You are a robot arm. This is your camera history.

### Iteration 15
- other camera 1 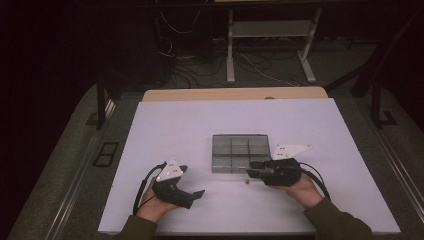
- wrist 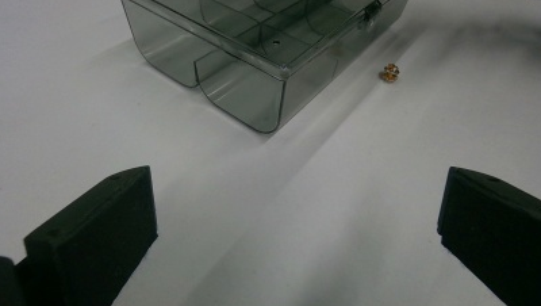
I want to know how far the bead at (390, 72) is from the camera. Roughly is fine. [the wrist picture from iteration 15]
21 cm

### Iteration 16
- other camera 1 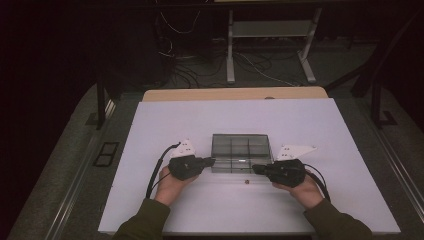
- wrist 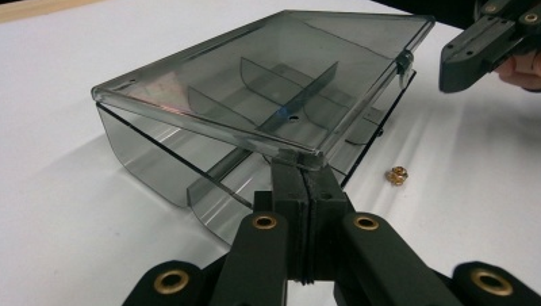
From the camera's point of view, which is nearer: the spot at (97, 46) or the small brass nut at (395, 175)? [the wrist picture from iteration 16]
The small brass nut at (395, 175)
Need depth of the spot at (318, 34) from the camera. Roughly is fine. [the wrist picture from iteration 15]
24 cm

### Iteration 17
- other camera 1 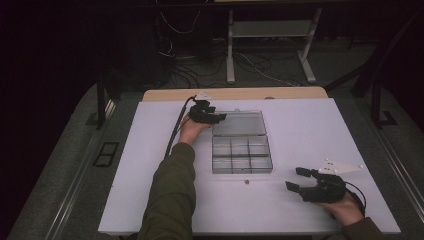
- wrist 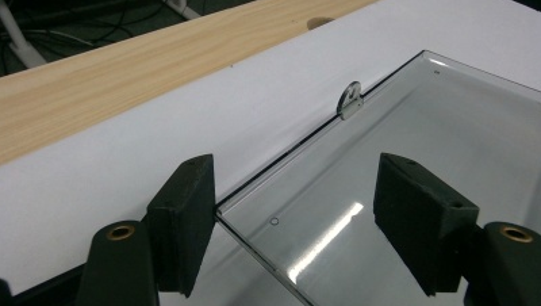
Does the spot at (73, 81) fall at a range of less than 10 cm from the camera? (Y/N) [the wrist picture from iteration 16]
N
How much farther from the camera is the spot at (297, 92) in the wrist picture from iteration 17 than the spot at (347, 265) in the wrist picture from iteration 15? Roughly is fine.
7 cm
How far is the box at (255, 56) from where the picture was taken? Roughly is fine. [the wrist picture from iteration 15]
14 cm
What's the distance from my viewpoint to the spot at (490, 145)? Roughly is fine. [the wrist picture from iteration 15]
18 cm
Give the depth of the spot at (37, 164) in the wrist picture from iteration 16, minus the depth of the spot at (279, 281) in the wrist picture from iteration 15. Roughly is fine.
5 cm
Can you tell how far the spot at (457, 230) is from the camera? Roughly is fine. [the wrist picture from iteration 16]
18 cm
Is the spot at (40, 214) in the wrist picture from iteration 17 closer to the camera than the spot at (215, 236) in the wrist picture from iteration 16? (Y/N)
Y
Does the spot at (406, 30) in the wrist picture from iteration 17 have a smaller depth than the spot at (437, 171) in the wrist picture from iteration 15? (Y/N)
N
